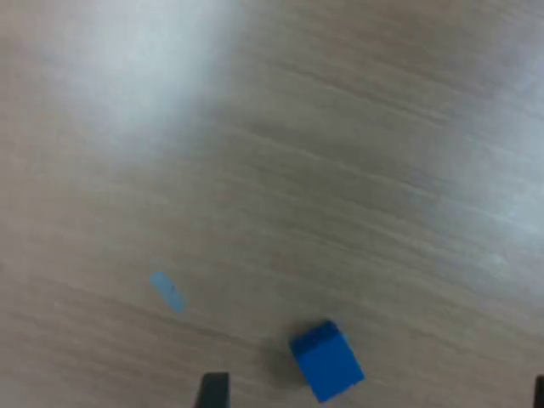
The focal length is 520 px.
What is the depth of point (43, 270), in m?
0.260
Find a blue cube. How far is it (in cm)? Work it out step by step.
Location: (321, 352)
Endpoints: (310, 331), (343, 390)
Apparent span = sqrt((343 - 310)^2 + (390 - 331)^2) = 68 px
Actual span ≈ 3.3 cm
Distance = focal length * actual span / apparent span = 520 * 3.3 / 68 = 25.2 cm
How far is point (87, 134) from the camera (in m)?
0.261
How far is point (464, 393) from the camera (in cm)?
28.1
